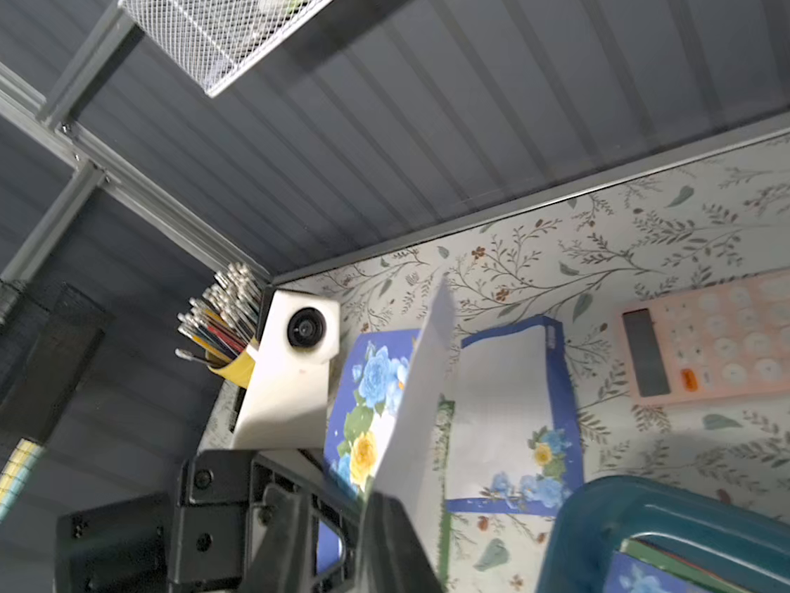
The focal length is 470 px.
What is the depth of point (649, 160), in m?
0.515
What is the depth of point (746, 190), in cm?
41.8
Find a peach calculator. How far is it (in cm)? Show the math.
Location: (766, 334)
Edge pixels: (737, 280), (754, 393)
Apparent span = √((754 - 737)² + (393 - 280)²) = 114 px
Physical span ≈ 8.3 cm
Depth = focal length · physical span / apparent span = 470 · 8.3 / 114 = 34.2 cm
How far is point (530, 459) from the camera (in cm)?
41.9
